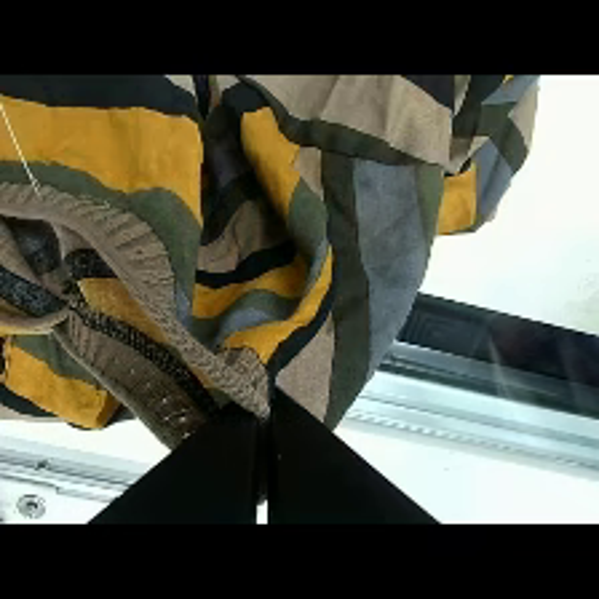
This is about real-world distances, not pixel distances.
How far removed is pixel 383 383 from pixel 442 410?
0.156 ft

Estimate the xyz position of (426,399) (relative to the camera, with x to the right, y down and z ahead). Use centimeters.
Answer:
(11.6, 4.8, 42.6)

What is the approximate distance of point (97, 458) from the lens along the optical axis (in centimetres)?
44.4

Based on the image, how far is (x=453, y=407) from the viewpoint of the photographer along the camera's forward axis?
42.9cm

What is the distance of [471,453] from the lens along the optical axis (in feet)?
1.454

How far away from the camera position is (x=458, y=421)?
0.433m

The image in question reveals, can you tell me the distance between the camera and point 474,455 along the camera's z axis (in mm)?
444

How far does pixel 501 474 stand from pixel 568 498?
5.4cm

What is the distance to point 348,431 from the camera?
43.1cm

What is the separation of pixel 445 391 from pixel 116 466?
24.0 centimetres

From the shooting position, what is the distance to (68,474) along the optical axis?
45.0 centimetres

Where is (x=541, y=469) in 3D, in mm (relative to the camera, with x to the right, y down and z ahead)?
(203, 100, 445)

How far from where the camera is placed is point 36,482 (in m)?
0.452

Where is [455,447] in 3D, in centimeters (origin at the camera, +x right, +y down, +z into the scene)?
(14.1, 8.4, 44.1)

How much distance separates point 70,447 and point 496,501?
31.5 cm

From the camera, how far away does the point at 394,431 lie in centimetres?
43.3
